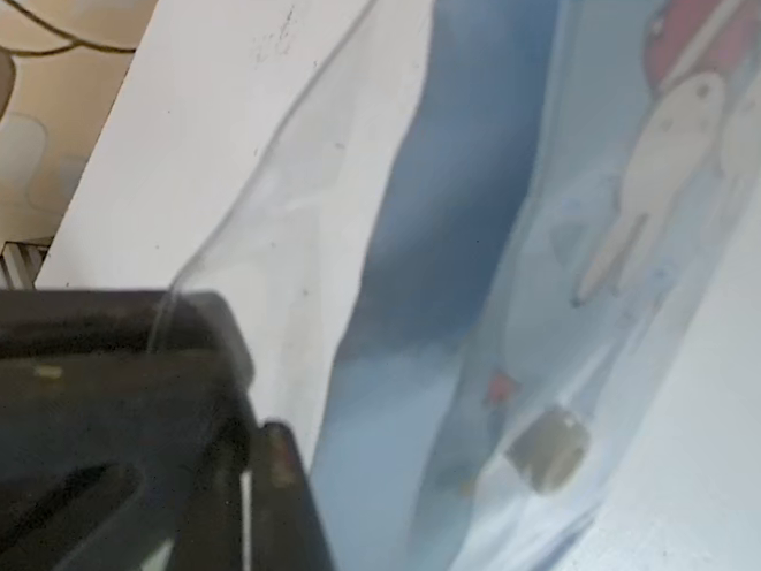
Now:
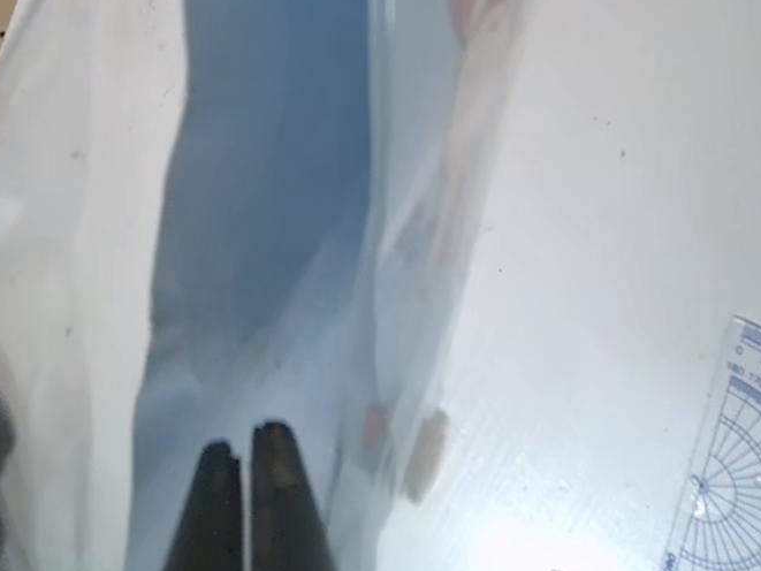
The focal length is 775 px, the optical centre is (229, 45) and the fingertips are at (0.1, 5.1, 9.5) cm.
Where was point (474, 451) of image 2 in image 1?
[609, 508]
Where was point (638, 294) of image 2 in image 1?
out of view
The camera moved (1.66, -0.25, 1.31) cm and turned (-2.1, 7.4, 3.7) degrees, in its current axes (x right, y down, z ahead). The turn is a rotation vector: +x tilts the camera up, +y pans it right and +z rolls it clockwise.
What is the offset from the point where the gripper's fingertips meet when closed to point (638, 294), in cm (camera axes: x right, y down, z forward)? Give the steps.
Match in image 1: out of view, so can't triangulate
Depth by eye ≈ 23.7 cm
Right of the camera ≈ 12.5 cm
Down from the camera ≈ 7.1 cm
From the fingertips = (right, down, depth) - fingertips = (12.5, 7.1, 23.7) - (0.1, 5.1, 9.5) = (12.4, 2.0, 14.2) cm
If I closed now, would that point be between the fingertips? no
